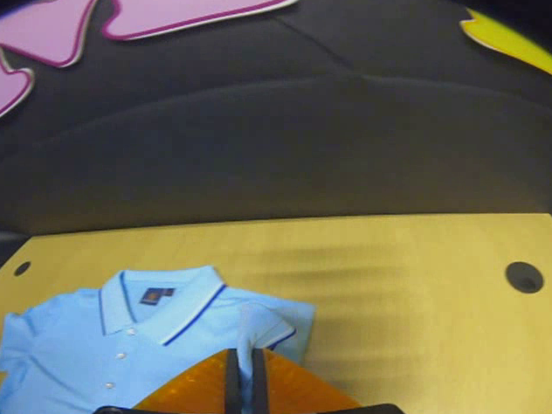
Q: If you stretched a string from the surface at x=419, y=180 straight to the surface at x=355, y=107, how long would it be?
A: Approximately 0.152 m.
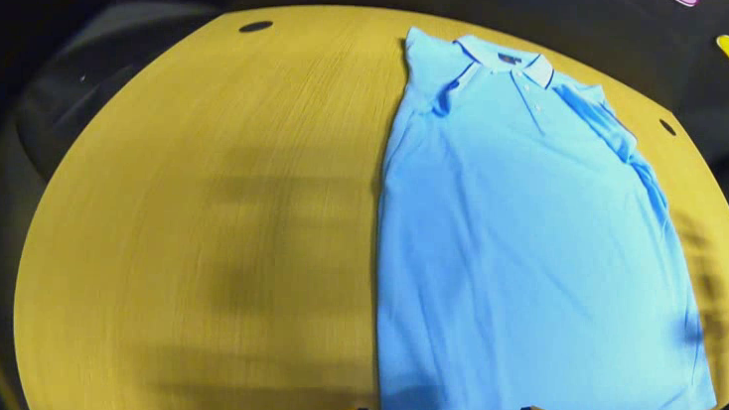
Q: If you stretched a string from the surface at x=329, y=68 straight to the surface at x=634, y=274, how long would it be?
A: Approximately 0.416 m.
